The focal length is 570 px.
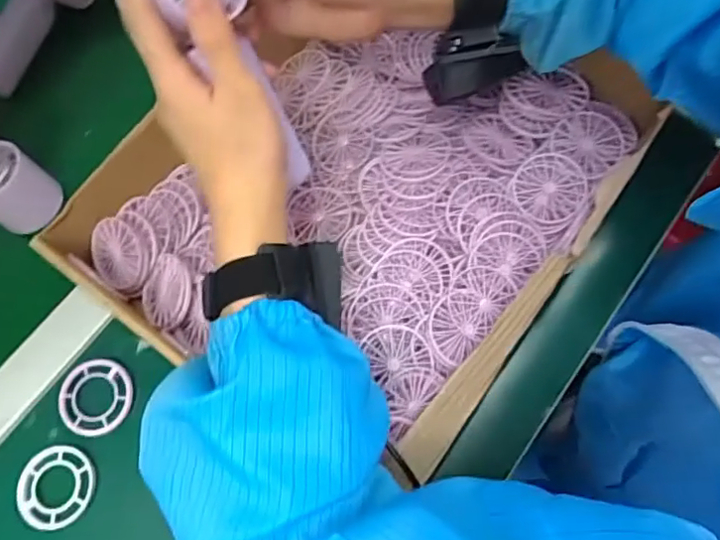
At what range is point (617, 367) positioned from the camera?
1.120ft

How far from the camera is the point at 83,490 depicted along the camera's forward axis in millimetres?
391

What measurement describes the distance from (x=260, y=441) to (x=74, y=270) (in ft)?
0.638

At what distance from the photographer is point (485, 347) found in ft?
1.133

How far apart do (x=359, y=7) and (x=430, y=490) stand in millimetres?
271

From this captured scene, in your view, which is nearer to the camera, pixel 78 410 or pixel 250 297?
pixel 250 297

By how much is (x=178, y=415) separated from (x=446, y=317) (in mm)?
177

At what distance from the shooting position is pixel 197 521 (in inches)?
10.16

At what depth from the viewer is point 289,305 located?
0.941ft

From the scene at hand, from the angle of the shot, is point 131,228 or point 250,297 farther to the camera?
point 131,228

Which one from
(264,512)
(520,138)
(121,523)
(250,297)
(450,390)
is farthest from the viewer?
(520,138)

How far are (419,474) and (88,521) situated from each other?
0.756 ft

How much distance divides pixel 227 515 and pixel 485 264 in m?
0.224

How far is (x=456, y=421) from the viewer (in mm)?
338

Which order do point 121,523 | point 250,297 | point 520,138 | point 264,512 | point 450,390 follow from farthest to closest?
point 520,138, point 121,523, point 450,390, point 250,297, point 264,512

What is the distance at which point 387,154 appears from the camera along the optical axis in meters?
0.426

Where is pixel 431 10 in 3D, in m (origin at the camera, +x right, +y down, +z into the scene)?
(0.045, -0.161, 0.353)

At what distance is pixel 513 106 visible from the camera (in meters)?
0.425

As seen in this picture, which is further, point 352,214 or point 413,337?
point 352,214

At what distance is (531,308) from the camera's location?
1.144 feet

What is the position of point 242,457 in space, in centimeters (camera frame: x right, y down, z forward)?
(-5.2, 8.3, 25.2)

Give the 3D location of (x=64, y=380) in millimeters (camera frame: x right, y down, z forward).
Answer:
(-216, 81, 417)

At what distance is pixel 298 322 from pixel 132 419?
0.199 metres
